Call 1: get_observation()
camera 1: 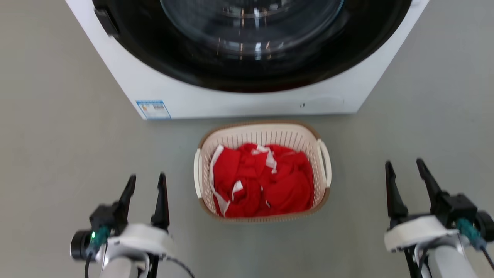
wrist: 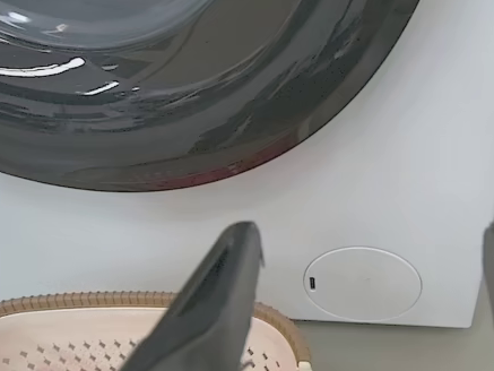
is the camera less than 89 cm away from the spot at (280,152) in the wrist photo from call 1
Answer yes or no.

yes

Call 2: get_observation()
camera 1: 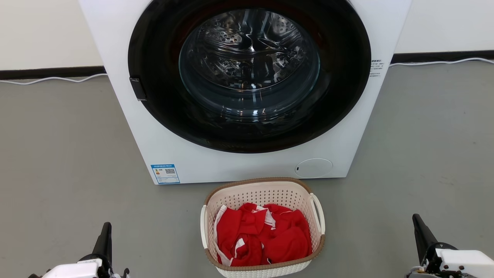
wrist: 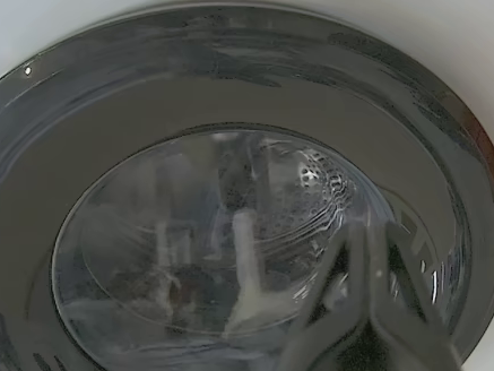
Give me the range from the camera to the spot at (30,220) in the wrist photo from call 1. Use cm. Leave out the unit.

54.4

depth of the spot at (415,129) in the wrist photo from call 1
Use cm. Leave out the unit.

38.5

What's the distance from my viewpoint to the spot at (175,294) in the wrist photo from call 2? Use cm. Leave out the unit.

53.4

